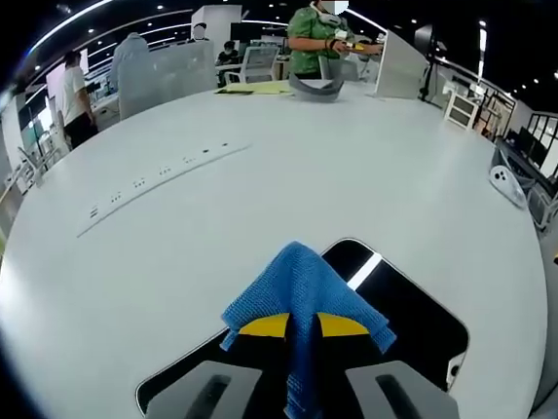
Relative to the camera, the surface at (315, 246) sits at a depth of 6.9 in.
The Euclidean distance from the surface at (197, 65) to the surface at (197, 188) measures 31.9 in.
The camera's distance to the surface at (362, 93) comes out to 32.0 in.
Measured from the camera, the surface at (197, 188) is 9.2 in away.
